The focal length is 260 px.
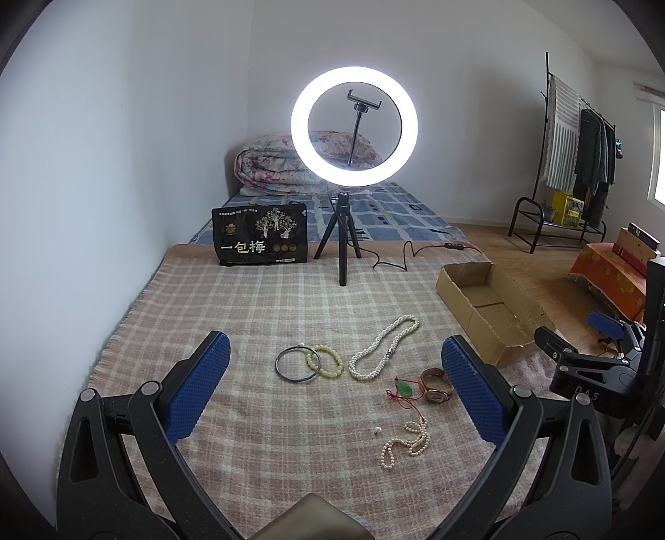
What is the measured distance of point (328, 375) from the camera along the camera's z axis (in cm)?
35.6

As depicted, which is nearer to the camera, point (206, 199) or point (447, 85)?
point (206, 199)

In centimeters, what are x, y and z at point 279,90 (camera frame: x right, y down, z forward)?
(-35.3, -111.8, 138.2)

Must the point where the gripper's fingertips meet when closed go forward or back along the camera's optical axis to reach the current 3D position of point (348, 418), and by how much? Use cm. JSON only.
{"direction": "forward", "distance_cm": 16.5}

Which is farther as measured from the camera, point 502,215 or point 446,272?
point 502,215

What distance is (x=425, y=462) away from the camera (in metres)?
0.23

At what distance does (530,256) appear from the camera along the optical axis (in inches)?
60.13

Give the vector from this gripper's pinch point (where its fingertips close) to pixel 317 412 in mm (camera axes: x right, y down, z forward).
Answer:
(-21, 168, 172)

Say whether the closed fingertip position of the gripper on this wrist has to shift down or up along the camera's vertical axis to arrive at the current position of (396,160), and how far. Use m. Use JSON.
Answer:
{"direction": "up", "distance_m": 0.247}

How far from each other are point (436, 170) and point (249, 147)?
4.506ft

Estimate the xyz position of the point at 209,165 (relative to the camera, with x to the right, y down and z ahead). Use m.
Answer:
(-0.511, -0.398, 0.923)

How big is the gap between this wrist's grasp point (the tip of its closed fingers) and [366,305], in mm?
389

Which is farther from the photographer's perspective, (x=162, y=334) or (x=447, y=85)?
(x=447, y=85)

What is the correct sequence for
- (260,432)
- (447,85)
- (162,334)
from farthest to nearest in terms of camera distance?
1. (447,85)
2. (162,334)
3. (260,432)

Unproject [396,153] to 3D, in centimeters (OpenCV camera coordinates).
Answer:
(13.2, -22.5, 49.1)

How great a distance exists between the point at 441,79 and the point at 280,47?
45.35 inches

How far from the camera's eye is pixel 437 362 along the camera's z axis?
38.0 centimetres

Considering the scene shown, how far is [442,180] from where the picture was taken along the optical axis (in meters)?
1.81

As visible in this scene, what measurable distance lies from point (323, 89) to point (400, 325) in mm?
472

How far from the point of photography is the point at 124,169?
0.39 metres

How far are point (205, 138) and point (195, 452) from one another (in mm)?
1006

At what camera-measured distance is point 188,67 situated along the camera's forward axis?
551mm

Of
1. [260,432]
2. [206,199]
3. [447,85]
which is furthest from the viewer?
[447,85]

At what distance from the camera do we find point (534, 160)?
1.71 metres

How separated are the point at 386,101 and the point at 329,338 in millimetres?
473

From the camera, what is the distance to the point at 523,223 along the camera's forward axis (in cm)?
196.5

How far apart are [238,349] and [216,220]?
333 millimetres
